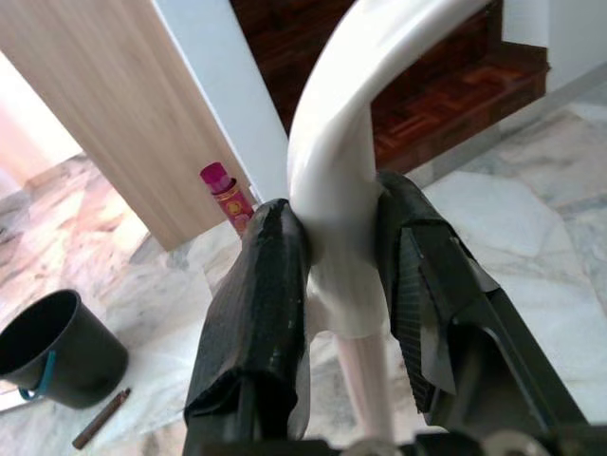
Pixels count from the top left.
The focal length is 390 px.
[request] If you measured straight from the spot at pixel x=586, y=210 to the spot at pixel x=195, y=284 with a ruler, what would you get in inches? Answer in JSON.
[reply] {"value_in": 50.1}
[request] closer one? the spot at pixel x=501, y=262 / the spot at pixel x=195, y=284
Answer in JSON.
[reply] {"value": "spot at pixel x=501, y=262"}
[request] The spot at pixel x=56, y=43 — depth in inches? Answer in JSON.
[reply] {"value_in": 45.7}
[request] What's the range from the camera to the spot at pixel x=58, y=361 in inches? Answer in JSON.
[reply] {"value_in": 40.7}
[request] What is the distance between the camera and the spot at pixel x=545, y=251 in inches? Answer in JSON.
[reply] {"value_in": 39.7}
[request] depth of the spot at pixel x=586, y=210
Measure in inches. Answer in JSON.
[reply] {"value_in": 41.8}
